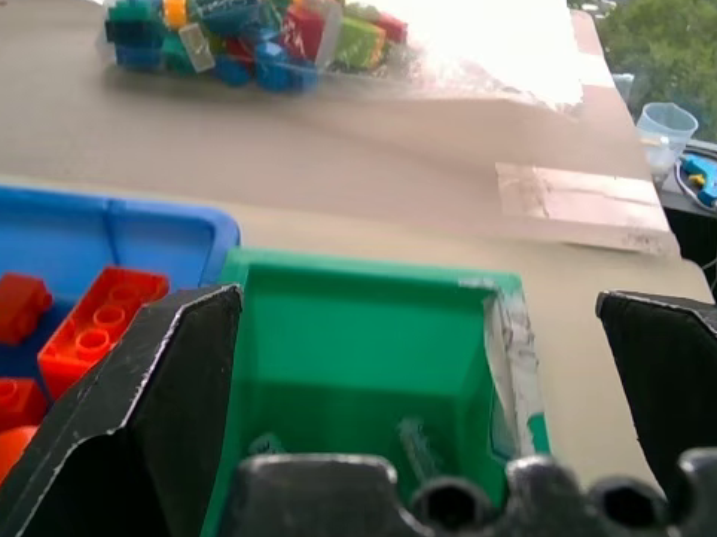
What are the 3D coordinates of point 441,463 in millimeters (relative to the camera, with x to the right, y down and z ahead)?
(35, 82, 242)

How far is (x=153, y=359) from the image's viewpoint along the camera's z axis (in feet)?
0.22

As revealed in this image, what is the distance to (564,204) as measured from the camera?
39.1cm

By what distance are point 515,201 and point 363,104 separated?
0.496ft

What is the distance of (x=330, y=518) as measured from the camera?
49 mm

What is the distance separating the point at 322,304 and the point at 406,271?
3.6 cm

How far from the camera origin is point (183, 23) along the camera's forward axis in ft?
1.41

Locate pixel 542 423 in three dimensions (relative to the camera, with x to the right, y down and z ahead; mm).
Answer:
(59, 50, 185)

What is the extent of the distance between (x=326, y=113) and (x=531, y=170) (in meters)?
0.16

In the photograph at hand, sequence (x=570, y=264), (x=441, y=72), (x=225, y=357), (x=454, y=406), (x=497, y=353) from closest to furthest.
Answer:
(x=225, y=357)
(x=497, y=353)
(x=454, y=406)
(x=570, y=264)
(x=441, y=72)

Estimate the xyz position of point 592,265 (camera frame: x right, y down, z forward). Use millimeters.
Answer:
(141, -2, 347)

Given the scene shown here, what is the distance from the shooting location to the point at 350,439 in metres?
0.25

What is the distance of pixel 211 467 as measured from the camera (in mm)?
80

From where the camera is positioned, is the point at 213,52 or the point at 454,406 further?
the point at 213,52

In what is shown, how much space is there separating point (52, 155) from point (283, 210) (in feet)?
0.51

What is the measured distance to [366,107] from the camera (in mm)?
464

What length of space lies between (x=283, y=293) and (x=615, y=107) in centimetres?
40.3

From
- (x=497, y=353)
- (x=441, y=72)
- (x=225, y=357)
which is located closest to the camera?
(x=225, y=357)

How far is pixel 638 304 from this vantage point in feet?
0.29

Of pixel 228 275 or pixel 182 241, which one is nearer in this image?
pixel 228 275

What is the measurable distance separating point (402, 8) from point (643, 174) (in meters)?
0.22

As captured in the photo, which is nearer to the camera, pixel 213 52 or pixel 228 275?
pixel 228 275

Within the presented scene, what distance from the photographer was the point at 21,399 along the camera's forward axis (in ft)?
0.75
